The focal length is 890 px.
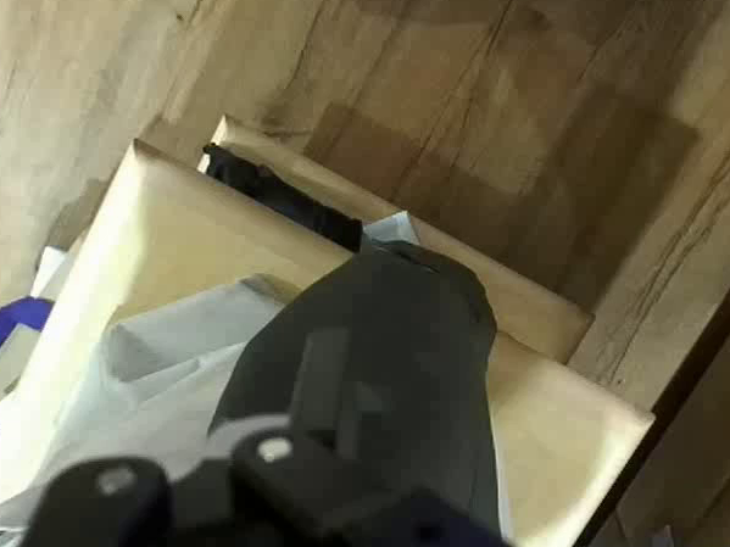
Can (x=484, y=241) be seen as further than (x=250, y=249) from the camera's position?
Yes

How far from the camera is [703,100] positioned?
45.76 inches

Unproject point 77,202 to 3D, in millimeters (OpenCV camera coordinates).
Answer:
(-398, -99, 1284)

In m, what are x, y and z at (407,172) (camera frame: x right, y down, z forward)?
(0.060, -0.139, 1.229)

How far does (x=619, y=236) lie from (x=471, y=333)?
77.3 centimetres

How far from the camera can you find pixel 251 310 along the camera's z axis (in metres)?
0.74

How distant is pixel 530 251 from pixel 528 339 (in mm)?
176

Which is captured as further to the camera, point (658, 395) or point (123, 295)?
point (658, 395)

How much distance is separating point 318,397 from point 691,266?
1176 mm

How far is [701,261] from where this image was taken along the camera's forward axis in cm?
121.0

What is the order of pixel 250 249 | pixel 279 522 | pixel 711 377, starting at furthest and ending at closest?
pixel 711 377 → pixel 250 249 → pixel 279 522

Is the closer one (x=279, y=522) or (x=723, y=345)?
(x=279, y=522)

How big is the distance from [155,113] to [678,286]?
759 mm

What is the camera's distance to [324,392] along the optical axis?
0.13 metres

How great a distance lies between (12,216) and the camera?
4.249ft

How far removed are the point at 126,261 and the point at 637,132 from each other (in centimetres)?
72.1

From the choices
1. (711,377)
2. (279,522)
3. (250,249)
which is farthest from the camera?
(711,377)

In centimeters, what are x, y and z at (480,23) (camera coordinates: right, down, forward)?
(15.4, -33.0, 117.3)

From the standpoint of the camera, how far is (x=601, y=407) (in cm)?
78.0

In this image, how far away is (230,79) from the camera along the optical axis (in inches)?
48.11

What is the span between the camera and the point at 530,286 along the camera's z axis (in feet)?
3.66

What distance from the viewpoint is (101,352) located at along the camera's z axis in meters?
0.76

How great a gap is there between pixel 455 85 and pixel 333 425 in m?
1.11
